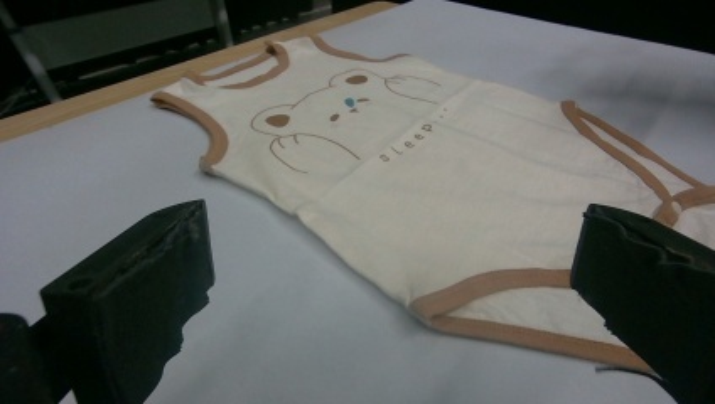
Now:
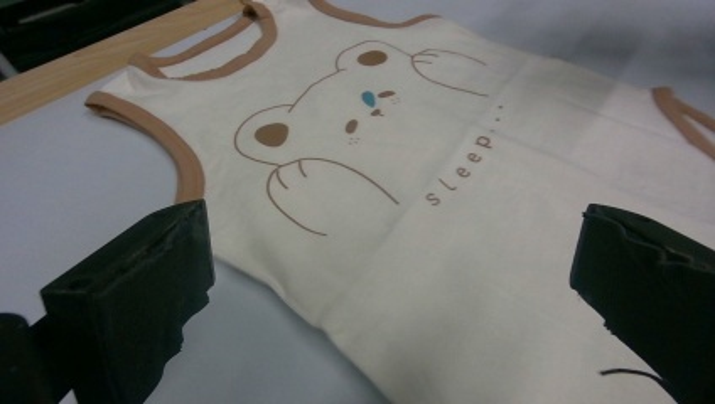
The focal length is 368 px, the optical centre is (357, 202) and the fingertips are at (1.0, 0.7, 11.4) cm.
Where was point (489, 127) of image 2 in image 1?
[434, 120]
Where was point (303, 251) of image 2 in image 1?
[290, 179]
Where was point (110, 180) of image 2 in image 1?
[164, 142]
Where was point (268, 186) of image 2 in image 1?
[271, 146]
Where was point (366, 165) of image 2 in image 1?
[341, 138]
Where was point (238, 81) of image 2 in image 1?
[257, 90]
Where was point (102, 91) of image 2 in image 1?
[163, 91]
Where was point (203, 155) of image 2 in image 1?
[228, 130]
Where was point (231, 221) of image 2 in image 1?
[244, 163]
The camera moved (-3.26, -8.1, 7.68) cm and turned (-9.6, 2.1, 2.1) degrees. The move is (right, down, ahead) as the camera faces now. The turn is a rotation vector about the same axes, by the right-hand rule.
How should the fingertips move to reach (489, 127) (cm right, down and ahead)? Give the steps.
Match in image 1: (434, 120)
Lens distortion: small
Without the rotation = (434, 120) rotated by (9.6, -2.1, -2.1) degrees = (419, 50)
Disparity in y = 50 - 127 = -77 px
Pixels from centre = 50 - 202 = -152 px
Depth = (focal length × move down - pixels from centre × move ahead) / disparity = (368 × (-8.1) - (-152) × 7.68) / (-77) = (-2980.8 - (-1167.36)) / (-77) = -1813.44 / (-77) = 23.6 cm
Right of the camera = (x - centre x) × depth / focal length = (489 - 357) × 23.6 / 368 = 8.5 cm
Down from the camera = (y - centre y) × depth / focal length = (127 - 202) × 23.6 / 368 = -4.8 cm
From the fingertips = (right, down, depth) - fingertips = (8.5, -4.8, 23.6) - (1.0, 0.7, 11.4) = (7.5, -5.5, 12.2) cm
If I closed now, would that point be between the fingertips? no
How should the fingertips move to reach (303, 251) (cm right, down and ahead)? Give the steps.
Match in image 1: (290, 179)
Lens distortion: small
Without the rotation = (290, 179) rotated by (9.6, -2.1, -2.1) degrees = (272, 118)
Disparity in y = 118 - 251 = -133 px
Pixels from centre = 118 - 202 = -84 px
Depth = (focal length × move down - pixels from centre × move ahead) / disparity = (368 × (-8.1) - (-84) × 7.68) / (-133) = (-2980.8 - (-645.12)) / (-133) = -2335.68 / (-133) = 17.6 cm
Right of the camera = (x - centre x) × depth / focal length = (303 - 357) × 17.6 / 368 = -2.6 cm
Down from the camera = (y - centre y) × depth / focal length = (251 - 202) × 17.6 / 368 = 2.3 cm
From the fingertips = (right, down, depth) - fingertips = (-2.6, 2.3, 17.6) - (1.0, 0.7, 11.4) = (-3.6, 1.6, 6.2) cm
If I closed now, would that point be between the fingertips? no
